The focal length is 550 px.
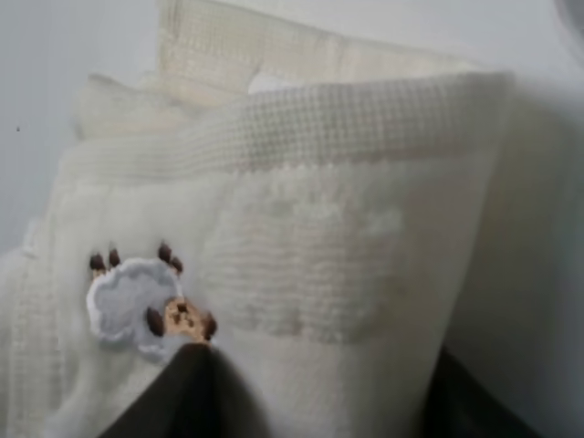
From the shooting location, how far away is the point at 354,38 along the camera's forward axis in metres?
0.130

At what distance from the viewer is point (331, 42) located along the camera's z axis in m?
0.133

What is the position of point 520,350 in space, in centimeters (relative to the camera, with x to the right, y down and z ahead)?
(4.4, 2.5, 10.9)

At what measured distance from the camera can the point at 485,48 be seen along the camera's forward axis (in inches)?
4.43

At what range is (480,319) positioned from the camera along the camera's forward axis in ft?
0.372

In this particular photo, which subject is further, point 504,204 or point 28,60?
point 28,60

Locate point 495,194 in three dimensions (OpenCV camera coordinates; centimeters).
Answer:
(4.0, -0.5, 11.1)

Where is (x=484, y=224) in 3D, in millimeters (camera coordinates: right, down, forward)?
(38, 1, 113)

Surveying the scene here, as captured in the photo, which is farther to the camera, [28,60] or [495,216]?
[28,60]

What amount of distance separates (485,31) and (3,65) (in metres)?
0.195

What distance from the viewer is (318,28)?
0.444ft

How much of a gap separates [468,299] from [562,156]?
33 millimetres

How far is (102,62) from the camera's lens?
0.188 m

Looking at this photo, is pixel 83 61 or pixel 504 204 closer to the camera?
pixel 504 204

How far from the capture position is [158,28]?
167 millimetres

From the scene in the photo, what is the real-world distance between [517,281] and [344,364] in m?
0.046

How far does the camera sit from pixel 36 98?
0.212m

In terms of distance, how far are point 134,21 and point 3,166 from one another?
0.301 ft

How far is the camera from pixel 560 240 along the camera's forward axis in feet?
0.345

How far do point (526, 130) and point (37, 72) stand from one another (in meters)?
0.179
